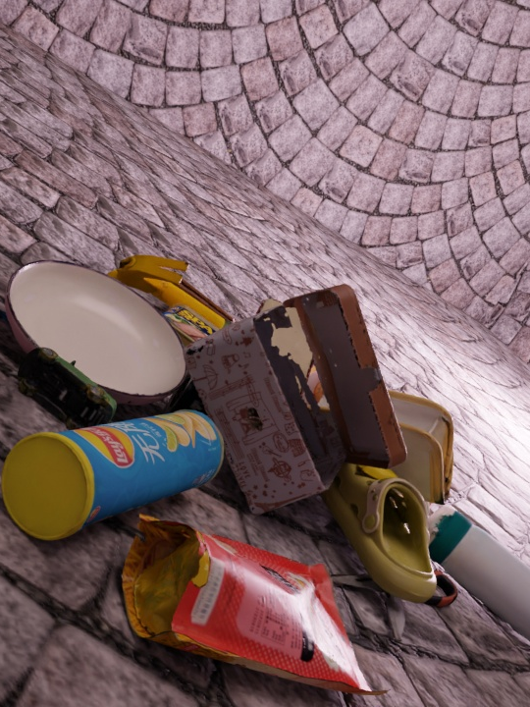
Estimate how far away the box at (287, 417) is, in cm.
86.5
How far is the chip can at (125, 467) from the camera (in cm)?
68.6
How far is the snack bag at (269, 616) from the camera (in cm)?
65.0
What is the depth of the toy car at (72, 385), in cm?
76.8
